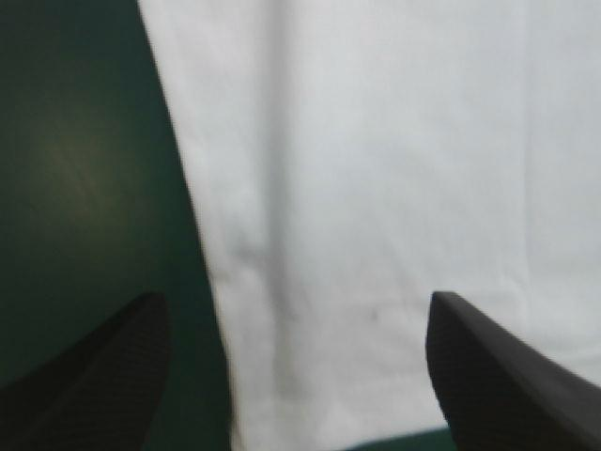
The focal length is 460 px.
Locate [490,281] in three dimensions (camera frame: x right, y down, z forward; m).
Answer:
(0.078, 0.032, 0.187)

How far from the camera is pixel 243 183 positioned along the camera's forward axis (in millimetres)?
163

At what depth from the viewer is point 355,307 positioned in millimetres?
183

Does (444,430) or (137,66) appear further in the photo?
(444,430)

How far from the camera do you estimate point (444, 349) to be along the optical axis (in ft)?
0.35

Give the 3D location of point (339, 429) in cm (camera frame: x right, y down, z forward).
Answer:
(1.8, 9.7, 20.0)

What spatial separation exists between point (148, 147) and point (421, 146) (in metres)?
0.10

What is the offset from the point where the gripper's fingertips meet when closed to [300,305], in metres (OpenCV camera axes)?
(0.000, 0.008, 0.058)

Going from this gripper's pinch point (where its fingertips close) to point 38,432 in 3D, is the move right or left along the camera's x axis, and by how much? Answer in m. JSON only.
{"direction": "left", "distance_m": 0.036}

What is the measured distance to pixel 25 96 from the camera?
150mm

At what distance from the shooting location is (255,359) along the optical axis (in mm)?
181

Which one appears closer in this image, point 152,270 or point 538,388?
point 538,388

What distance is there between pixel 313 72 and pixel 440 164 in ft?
0.19

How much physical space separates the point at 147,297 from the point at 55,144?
75mm

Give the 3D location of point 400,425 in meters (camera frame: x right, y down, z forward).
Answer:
(0.044, 0.095, 0.199)

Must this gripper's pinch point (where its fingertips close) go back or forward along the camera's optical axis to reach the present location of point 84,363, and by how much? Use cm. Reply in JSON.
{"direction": "back", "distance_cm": 3.7}

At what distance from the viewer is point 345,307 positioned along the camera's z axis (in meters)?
0.18

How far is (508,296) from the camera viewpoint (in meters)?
0.19

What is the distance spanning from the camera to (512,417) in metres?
0.08

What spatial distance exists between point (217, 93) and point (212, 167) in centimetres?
2.5

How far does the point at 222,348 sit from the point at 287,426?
1.72 inches

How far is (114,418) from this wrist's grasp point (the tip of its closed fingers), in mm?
49

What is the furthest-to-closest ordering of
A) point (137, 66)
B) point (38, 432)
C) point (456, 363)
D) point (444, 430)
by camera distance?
point (444, 430) > point (137, 66) > point (456, 363) > point (38, 432)

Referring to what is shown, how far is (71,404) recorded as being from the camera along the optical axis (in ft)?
0.24

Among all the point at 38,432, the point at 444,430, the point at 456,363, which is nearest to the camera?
the point at 38,432

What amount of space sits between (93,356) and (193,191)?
0.276 feet
